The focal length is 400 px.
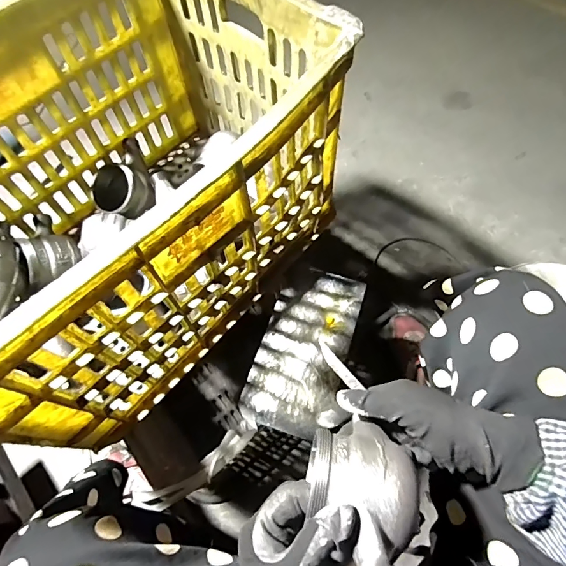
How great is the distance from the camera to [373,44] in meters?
1.467

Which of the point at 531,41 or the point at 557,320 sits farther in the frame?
the point at 531,41

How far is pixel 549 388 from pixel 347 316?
271mm

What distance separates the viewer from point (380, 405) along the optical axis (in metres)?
0.350

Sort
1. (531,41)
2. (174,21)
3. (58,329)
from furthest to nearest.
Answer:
(531,41) → (174,21) → (58,329)

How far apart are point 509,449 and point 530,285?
0.531ft

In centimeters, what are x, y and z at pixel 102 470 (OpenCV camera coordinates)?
(-24.3, 25.2, 53.6)

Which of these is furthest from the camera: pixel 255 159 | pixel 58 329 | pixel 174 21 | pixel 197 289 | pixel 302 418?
pixel 174 21

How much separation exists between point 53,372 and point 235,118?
1.580ft

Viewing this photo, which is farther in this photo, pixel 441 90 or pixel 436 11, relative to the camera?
pixel 436 11

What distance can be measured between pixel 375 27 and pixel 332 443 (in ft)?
5.450

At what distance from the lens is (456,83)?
1.211 metres

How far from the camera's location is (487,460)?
32.3cm

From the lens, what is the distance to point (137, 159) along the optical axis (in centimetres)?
64.3

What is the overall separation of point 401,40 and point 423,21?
0.106 meters

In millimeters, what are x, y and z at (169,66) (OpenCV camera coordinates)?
(-179, -342, 629)

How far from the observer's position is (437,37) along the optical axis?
130.7 cm

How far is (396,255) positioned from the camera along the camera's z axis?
3.056 ft

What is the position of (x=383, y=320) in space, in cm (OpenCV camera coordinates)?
(21.5, 8.0, 85.0)

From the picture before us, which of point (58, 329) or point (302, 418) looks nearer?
point (58, 329)

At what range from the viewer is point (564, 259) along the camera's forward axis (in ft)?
3.090

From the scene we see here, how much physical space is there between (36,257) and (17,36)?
26.2 centimetres

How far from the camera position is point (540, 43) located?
1141 mm
